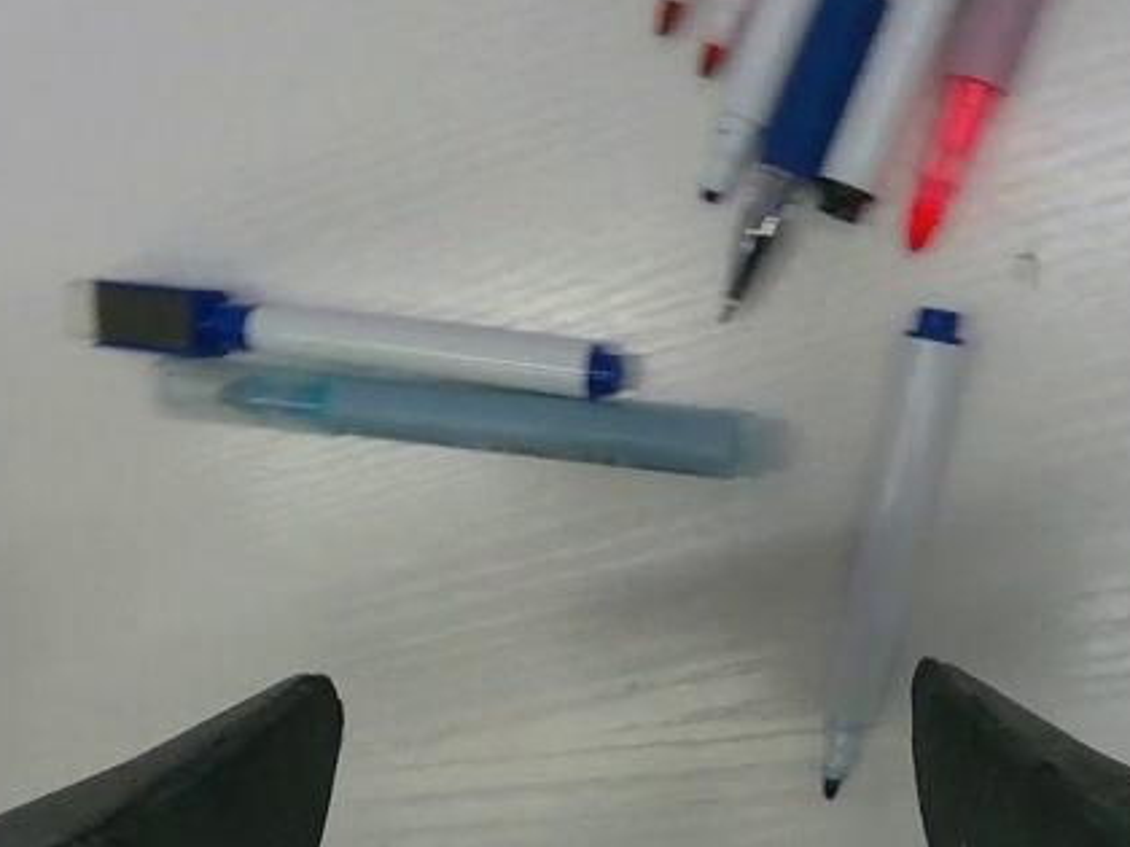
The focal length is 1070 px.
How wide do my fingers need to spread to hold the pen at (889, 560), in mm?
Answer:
I'd put it at 13 mm.
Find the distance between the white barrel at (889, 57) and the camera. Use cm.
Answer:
It's roughly 16.6 cm from the lens.
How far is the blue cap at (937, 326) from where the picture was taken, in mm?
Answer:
Depth: 174 mm.
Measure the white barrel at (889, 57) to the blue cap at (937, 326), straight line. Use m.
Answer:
About 0.042 m, straight-line.
